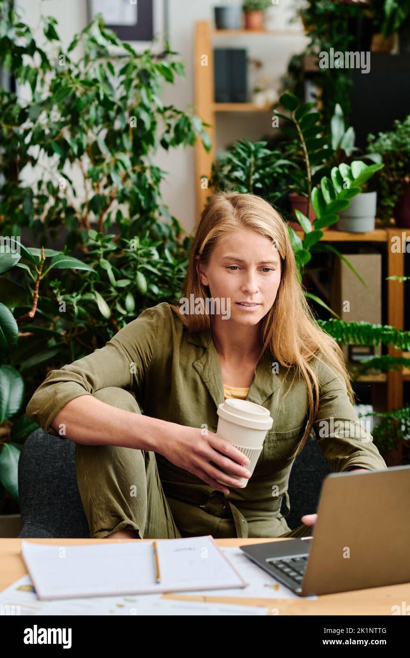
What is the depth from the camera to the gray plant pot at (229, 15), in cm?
418.4
